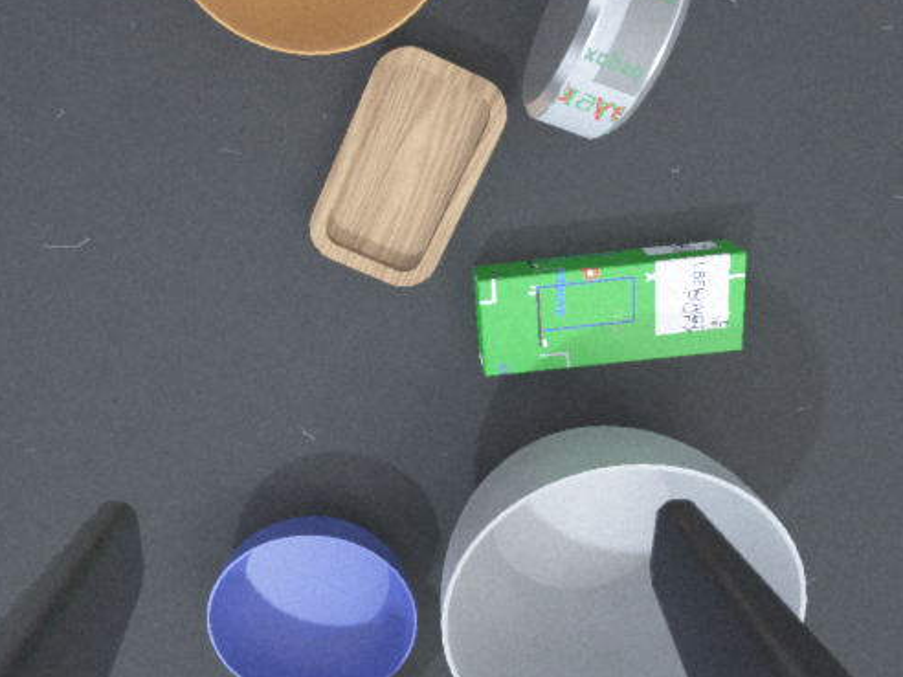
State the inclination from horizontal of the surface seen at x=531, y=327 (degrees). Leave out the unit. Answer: 0
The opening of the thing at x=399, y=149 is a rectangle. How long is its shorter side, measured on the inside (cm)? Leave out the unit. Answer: 5.0
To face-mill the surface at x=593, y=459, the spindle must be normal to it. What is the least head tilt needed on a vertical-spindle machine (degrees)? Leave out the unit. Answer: 88
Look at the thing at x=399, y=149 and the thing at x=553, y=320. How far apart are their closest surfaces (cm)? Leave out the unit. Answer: 2.0
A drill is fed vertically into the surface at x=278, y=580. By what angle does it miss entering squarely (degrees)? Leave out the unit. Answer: 0
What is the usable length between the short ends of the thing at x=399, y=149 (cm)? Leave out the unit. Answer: 9.2
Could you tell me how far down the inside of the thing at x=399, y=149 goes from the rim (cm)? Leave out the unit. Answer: 0.8
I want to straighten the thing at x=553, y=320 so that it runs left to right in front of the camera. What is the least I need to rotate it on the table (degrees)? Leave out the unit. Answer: 5
